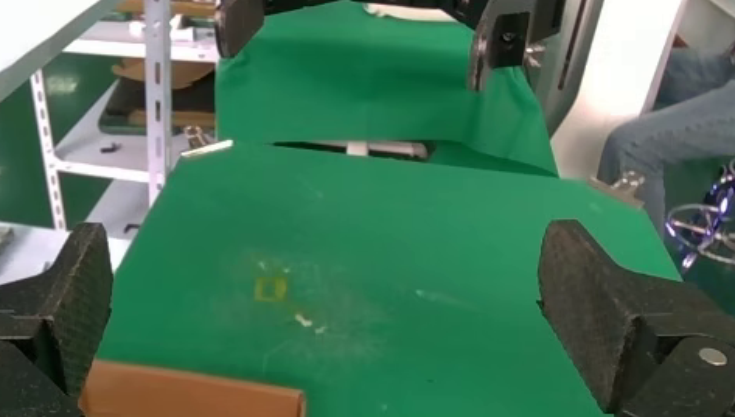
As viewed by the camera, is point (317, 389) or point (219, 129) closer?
point (317, 389)

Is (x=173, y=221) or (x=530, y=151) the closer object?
(x=173, y=221)

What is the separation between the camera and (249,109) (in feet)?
4.73

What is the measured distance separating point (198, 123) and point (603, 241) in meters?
1.21

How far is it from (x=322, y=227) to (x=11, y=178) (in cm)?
180.2

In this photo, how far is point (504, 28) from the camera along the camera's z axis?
0.26 m

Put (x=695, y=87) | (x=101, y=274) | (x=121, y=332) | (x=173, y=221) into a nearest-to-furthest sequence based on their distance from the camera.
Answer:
(x=101, y=274) → (x=121, y=332) → (x=173, y=221) → (x=695, y=87)

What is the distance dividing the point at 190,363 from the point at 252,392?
4.05 inches

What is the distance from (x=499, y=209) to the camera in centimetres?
86.4

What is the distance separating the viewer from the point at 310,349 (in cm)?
63.0

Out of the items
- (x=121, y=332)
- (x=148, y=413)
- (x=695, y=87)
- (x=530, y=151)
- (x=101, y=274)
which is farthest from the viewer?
(x=695, y=87)

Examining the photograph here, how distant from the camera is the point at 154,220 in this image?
0.75 metres

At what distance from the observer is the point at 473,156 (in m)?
1.47

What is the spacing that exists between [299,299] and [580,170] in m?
1.55

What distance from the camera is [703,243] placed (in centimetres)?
228.6

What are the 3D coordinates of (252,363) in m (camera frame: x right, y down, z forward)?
(-0.105, 0.140, 0.605)

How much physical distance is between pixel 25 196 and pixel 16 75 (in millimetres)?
1878

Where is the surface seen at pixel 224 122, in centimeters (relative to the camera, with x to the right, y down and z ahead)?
(-31.6, -19.0, 145.9)

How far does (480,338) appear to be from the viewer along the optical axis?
2.216 feet

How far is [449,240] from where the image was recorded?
79.8 cm

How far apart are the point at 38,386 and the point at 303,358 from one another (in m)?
0.54

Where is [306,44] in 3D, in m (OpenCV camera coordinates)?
(-0.125, -0.331, 1.357)

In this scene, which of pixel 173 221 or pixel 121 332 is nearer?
pixel 121 332
